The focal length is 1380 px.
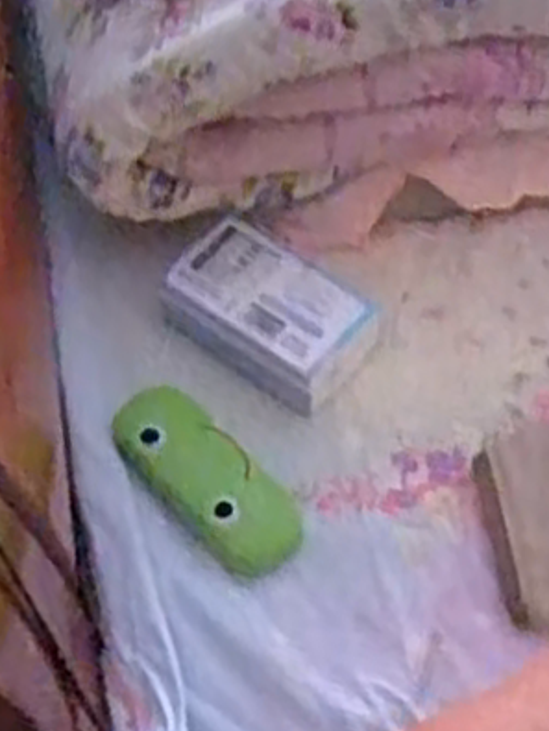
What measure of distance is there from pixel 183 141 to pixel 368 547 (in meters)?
0.324

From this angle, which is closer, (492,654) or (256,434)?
(492,654)

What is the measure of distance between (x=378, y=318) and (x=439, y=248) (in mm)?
104

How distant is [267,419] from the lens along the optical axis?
101.7 centimetres

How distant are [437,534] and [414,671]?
0.316 ft

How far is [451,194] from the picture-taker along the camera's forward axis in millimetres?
1094

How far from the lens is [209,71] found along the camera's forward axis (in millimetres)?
947

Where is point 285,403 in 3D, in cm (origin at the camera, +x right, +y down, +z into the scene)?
(0.9, 2.8, 102.8)

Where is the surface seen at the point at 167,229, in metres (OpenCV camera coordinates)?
(-0.081, -0.103, 1.044)

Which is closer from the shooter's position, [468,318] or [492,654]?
[492,654]

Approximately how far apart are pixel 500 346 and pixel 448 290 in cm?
6.5

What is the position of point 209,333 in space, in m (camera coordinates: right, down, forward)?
(-0.048, -0.024, 1.028)

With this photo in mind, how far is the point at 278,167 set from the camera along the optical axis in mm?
1041

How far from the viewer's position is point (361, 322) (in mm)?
1027

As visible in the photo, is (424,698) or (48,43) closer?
(424,698)

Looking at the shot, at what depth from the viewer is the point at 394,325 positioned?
1052 millimetres

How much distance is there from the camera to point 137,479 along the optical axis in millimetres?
979

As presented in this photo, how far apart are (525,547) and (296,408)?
0.203 meters

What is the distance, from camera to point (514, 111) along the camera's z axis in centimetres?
104.0

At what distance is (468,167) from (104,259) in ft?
0.964

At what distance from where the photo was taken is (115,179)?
1019 mm
